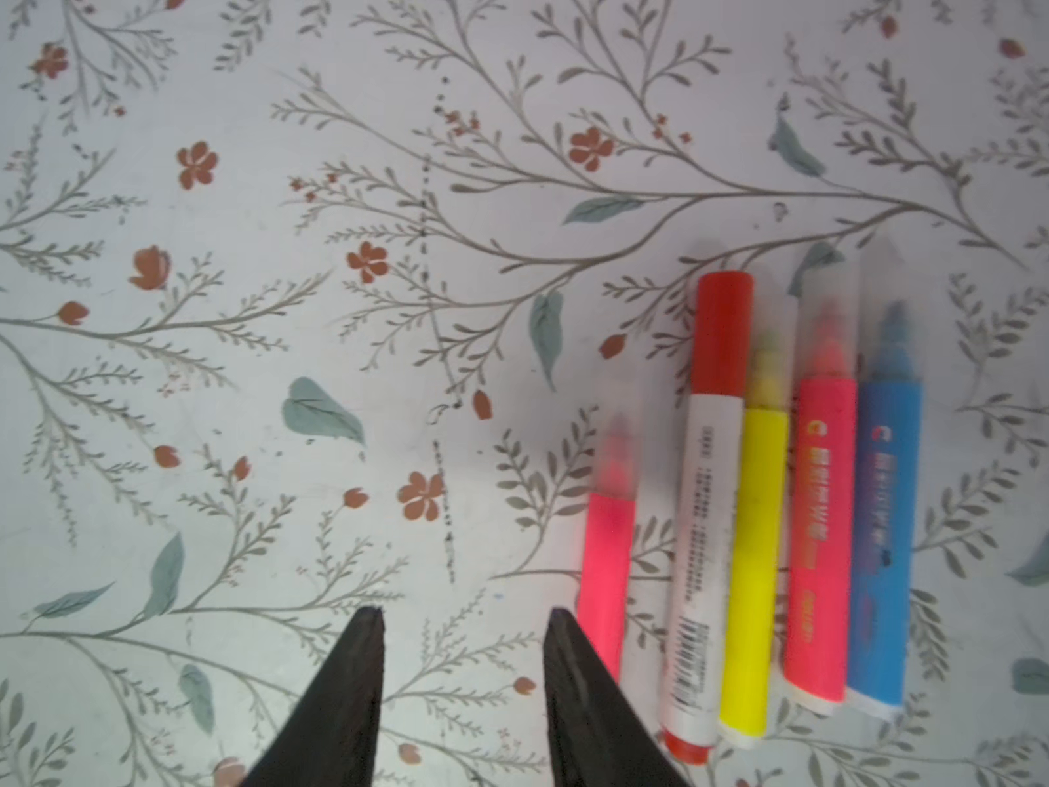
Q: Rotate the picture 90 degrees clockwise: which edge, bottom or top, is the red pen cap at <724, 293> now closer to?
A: bottom
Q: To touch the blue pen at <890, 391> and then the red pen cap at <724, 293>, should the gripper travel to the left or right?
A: left
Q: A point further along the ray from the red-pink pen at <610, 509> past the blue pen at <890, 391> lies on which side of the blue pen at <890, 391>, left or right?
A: right
